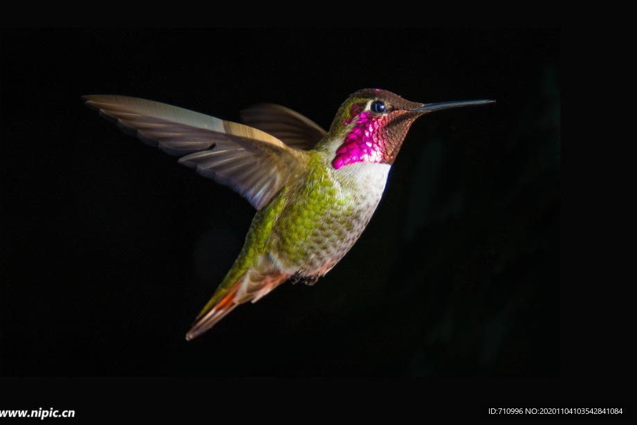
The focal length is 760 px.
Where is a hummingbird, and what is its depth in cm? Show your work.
Pixel: (283, 179)
Endpoints: (88, 105), (487, 102)
Size in pixels = √((487 − 88)² + (105 − 102)²) = 399 px
True size ≈ 9.7 cm
Depth = focal length × true size / size in pixels = 760 × 9.7 / 399 = 18.5 cm
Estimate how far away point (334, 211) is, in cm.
18.2
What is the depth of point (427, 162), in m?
0.23
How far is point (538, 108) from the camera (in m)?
0.22
